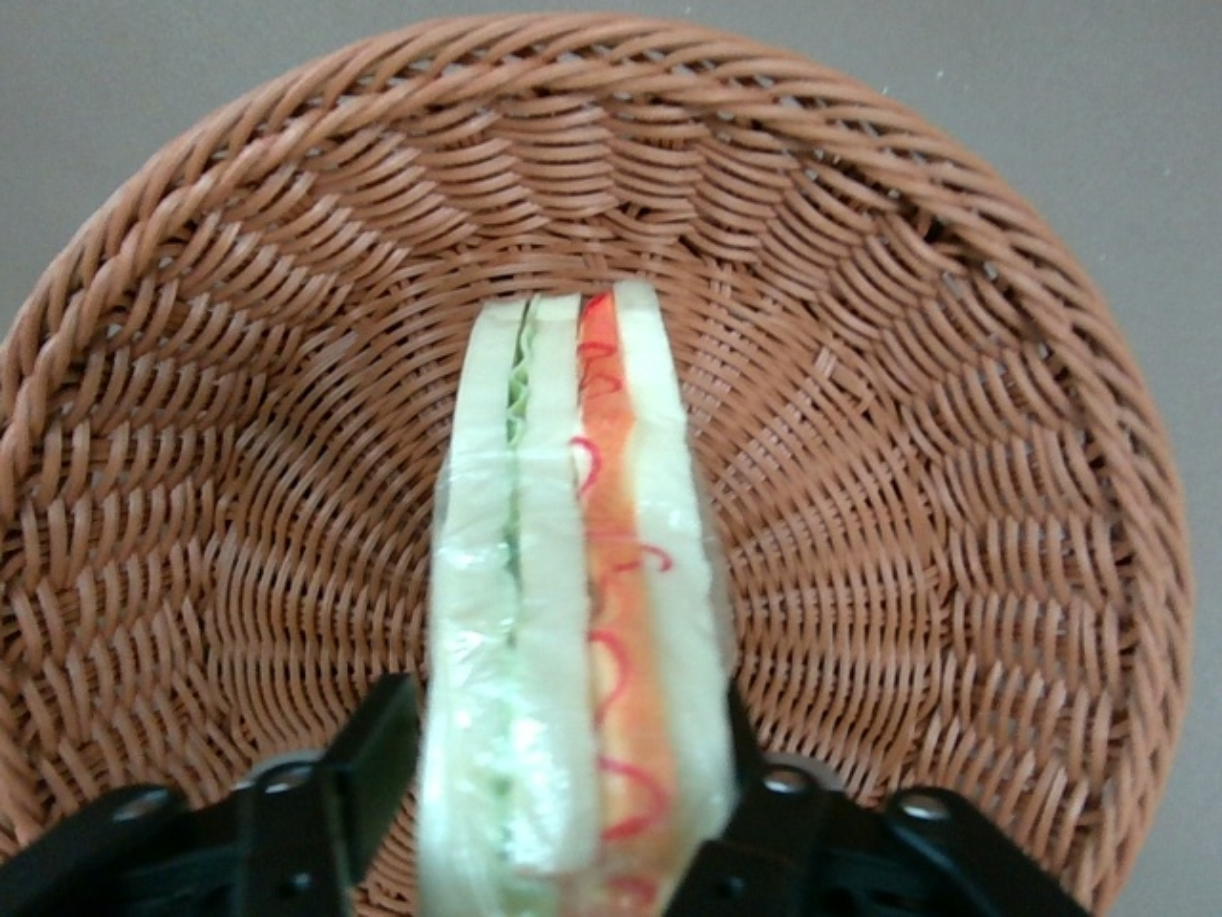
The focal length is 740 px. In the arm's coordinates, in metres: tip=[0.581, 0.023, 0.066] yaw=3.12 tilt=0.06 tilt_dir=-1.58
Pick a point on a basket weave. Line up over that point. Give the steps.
Basket weave: at (915, 383)
Going straight down, the gripper lands at: (561, 705)
Error right in the image: about 0.095 m
Error up in the image: about 0.070 m
Image right, in the arm's axes = (cos(yaw), sin(yaw)) = (cos(3.12), sin(3.12)) = (-1.000, 0.022)
Image up, in the arm's axes = (-sin(yaw), cos(yaw)) = (-0.022, -1.000)
Move = error right * image right + error up * image up = 0.095 * (-1.000, 0.022) + 0.070 * (-0.022, -1.000) = (-0.097, -0.068) m
New position = tip + move = (0.581, 0.023) + (-0.097, -0.068) = (0.484, -0.045) m
Distance to move = sqrt((-0.097)^2 + (-0.068)^2) = 0.118 m
Lined up before the move (within 0.02 m)? 0.118 >= 0.02, so no
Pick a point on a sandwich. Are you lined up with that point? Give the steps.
Sandwich: at (571, 633)
Going straight down, the gripper lands at: (561, 705)
Error right in the image: about 0.004 m
Error up in the image: about 0.024 m
Image right, in the arm's axes = (cos(yaw), sin(yaw)) = (cos(3.12), sin(3.12)) = (-1.000, 0.022)
Image up, in the arm's axes = (-sin(yaw), cos(yaw)) = (-0.022, -1.000)
Move = error right * image right + error up * image up = 0.004 * (-1.000, 0.022) + 0.024 * (-0.022, -1.000) = (-0.005, -0.024) m
New position = tip + move = (0.581, 0.023) + (-0.005, -0.024) = (0.576, -0.001) m
Distance to move = sqrt((-0.005)^2 + (-0.024)^2) = 0.025 m
Lined up (within 0.02 m)? 0.025 >= 0.02, so no
